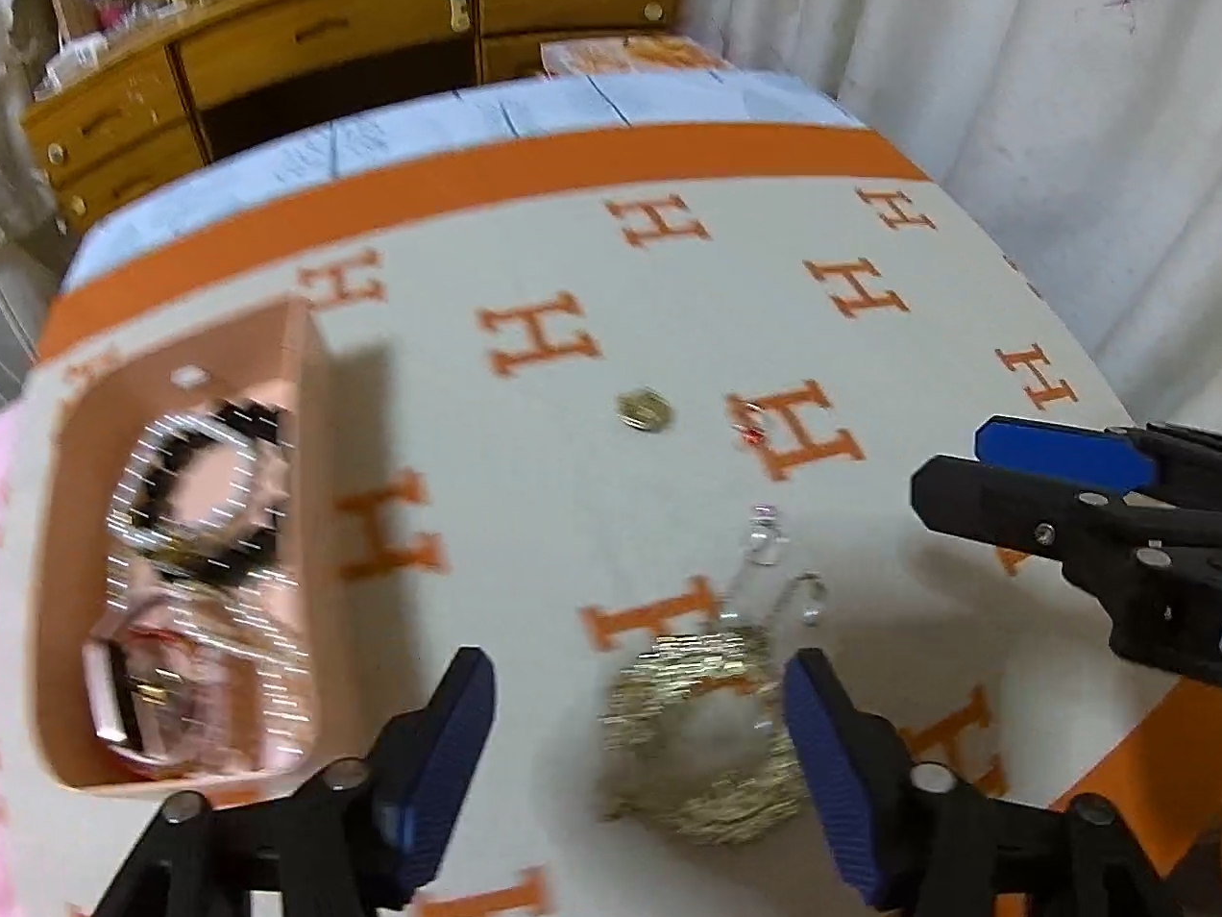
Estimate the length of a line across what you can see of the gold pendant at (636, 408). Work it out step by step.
Real size ≈ 2.4 cm
Edges: (615, 404), (675, 416)
Size in pixels = √((675 - 615)² + (416 - 404)²) = 61 px
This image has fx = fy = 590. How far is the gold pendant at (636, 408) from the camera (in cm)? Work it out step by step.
Distance = focal length · real size / size in pixels = 590 · 2.4 / 61 = 23.2 cm
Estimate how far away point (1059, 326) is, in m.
0.302
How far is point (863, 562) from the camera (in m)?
0.215
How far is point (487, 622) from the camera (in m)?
0.194
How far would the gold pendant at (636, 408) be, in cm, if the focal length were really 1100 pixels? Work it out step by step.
Distance = focal length · real size / size in pixels = 1100 · 2.4 / 61 = 43.3 cm
